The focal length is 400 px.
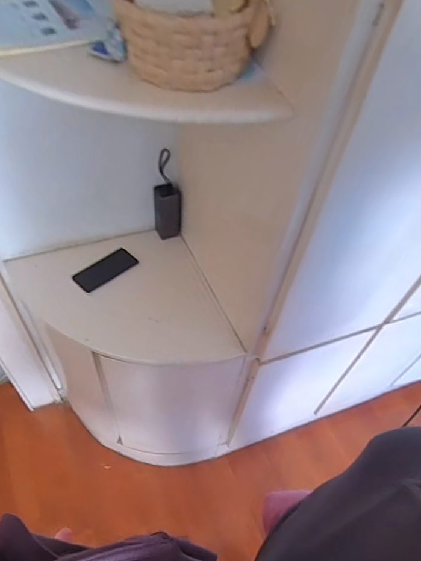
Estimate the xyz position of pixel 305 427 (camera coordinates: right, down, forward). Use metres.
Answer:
(0.371, 0.588, 1.473)

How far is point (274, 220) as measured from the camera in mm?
1134

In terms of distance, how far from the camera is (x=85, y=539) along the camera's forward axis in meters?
1.109

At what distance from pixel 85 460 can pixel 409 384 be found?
1315 millimetres

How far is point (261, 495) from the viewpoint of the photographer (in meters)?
1.303

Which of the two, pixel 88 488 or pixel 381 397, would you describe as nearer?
pixel 88 488

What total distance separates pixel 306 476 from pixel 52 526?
35.54 inches

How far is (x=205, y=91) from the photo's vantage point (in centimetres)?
56.2

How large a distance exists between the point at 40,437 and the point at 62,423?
9.3 cm

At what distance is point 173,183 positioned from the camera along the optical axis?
1.029 meters

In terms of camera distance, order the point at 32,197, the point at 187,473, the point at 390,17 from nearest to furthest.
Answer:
the point at 390,17 → the point at 32,197 → the point at 187,473

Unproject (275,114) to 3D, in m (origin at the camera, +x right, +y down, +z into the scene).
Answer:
(0.084, -0.204, 0.583)

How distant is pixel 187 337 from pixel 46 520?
0.838m

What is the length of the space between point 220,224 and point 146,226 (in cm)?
19.8

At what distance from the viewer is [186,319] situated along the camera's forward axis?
0.928 metres

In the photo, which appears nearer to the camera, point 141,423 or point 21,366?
point 141,423

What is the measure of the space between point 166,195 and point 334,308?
492 mm

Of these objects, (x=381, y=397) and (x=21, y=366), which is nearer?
(x=21, y=366)

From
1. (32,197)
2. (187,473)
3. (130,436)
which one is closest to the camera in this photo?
(32,197)

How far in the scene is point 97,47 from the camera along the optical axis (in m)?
0.589

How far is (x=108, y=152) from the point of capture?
937mm

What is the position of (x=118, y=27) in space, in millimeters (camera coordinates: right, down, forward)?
(-108, -280, 538)

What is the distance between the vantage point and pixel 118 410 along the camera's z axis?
1.051m
